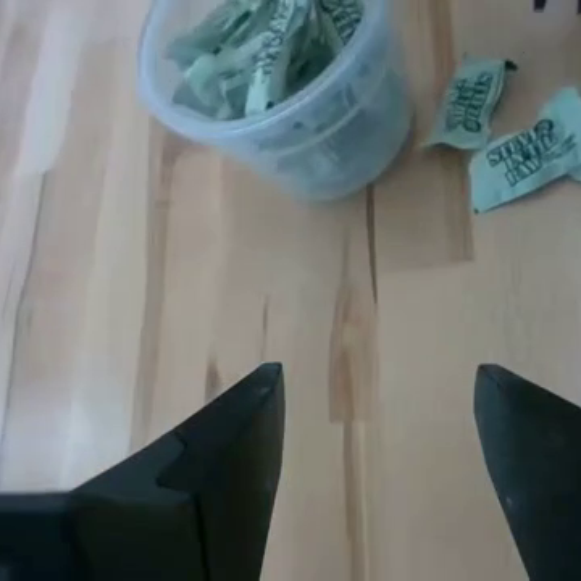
Query: Suppose the left side of the image were blacked out. Would the green packet near (528,158) be hidden?
Result: no
Query: Which half of the photo could you skip when looking for the green-and-white sachet near (478,81), left or right?
Result: left
